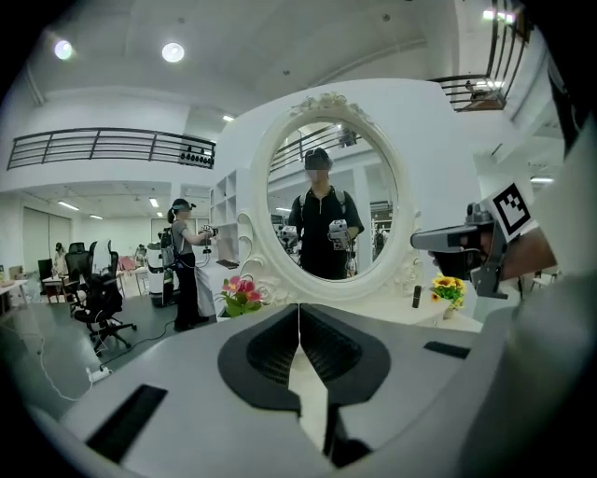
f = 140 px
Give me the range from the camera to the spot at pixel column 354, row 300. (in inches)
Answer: roughly 15.7in
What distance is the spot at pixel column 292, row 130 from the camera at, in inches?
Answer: roughly 15.4in
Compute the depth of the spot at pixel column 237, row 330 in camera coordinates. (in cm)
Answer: roughly 6.7cm
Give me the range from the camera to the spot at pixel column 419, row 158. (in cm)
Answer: roughly 59.9cm
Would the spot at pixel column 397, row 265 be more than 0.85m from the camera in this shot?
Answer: no
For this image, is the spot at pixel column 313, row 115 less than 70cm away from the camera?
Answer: yes
